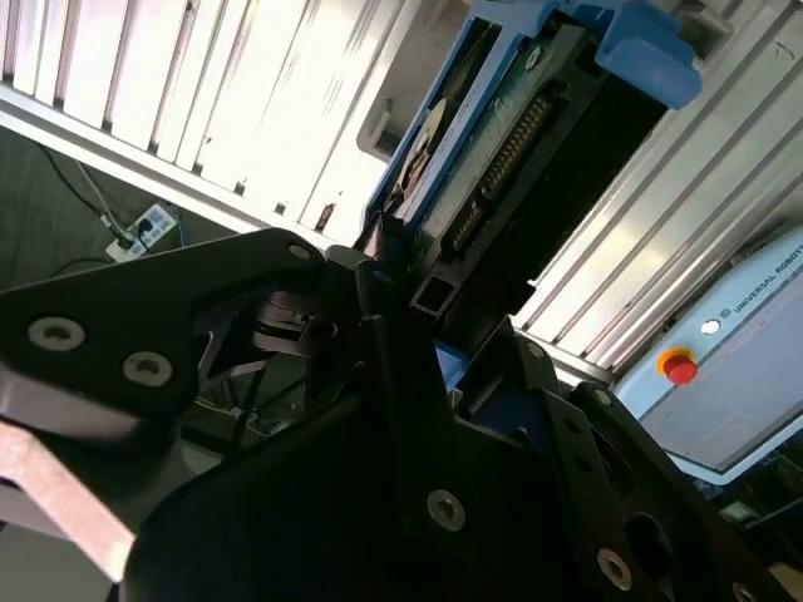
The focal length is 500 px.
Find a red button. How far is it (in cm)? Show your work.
Pixel: (679, 369)
Edge pixels: (669, 358), (691, 380)
Size in the image = √((691 - 669)² + (380 - 358)²) = 31 px
Real size ≈ 3.0 cm
Distance = focal length × real size / size in the image = 500 × 3.0 / 31 = 48.4 cm
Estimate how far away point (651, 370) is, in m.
0.513
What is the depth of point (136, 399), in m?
0.064
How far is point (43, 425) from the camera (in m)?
0.063
